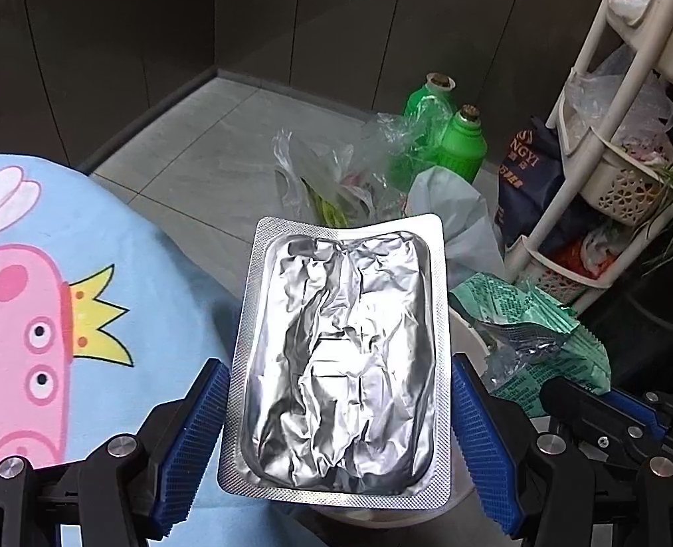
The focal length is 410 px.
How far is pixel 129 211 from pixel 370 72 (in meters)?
1.096

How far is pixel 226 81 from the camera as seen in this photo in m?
1.349

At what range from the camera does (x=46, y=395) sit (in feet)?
0.513

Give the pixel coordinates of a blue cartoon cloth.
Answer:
[18,286]

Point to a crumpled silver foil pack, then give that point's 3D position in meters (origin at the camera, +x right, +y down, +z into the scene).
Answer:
(341, 353), at (0.001, 0.023, 0.115)

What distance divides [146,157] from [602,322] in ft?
4.187

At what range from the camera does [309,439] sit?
105 millimetres

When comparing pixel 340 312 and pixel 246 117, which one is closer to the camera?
pixel 340 312

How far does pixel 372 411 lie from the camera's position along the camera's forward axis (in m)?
0.107

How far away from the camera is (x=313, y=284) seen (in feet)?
0.420

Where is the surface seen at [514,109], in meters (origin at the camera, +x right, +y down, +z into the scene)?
(0.512, -0.469, 1.030)

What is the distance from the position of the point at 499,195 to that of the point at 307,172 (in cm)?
43.7

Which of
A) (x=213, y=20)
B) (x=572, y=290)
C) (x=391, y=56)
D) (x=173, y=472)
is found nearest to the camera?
(x=173, y=472)

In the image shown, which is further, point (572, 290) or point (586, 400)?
point (572, 290)

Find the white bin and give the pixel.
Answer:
(472,344)

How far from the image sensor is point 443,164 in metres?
0.802

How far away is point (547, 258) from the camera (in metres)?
0.772

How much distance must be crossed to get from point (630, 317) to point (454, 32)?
838 millimetres

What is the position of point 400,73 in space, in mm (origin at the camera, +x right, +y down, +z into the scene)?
(190, -591, 1099)

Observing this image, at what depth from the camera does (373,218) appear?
0.904 m
